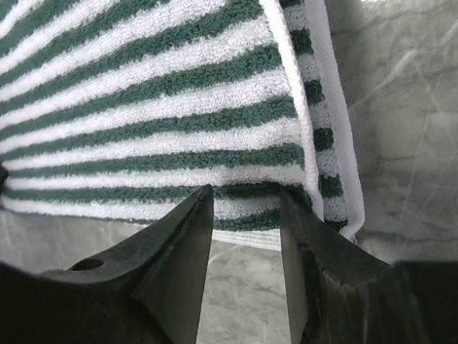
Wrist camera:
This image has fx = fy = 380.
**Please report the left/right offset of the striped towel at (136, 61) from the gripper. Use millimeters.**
50 millimeters to the left.

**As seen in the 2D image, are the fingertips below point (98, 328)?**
No.

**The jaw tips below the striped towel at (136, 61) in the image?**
Yes.

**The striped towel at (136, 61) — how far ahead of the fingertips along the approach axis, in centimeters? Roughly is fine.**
Approx. 6 centimeters.

